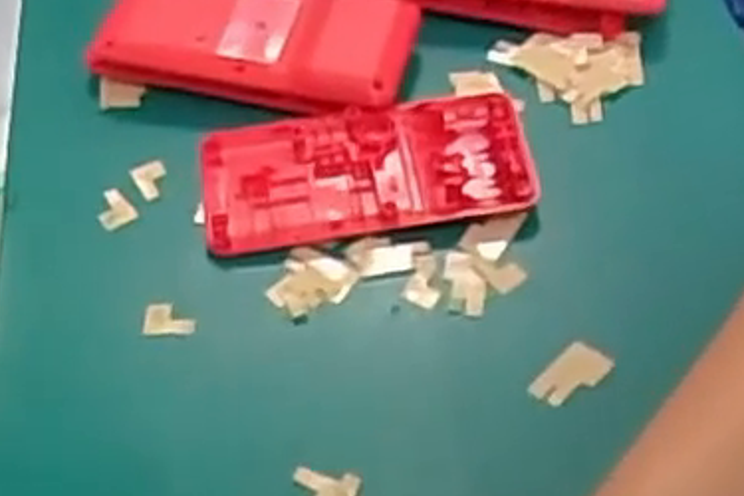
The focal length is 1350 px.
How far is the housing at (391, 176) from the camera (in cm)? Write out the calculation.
Endpoints: (201, 198), (530, 146)
Actual size ≈ 12.6 cm
Size in the image = √((530 − 201)² + (198 − 146)²) = 333 px
Distance from the camera = focal length × actual size / size in the image = 1350 × 12.6 / 333 = 51.1 cm
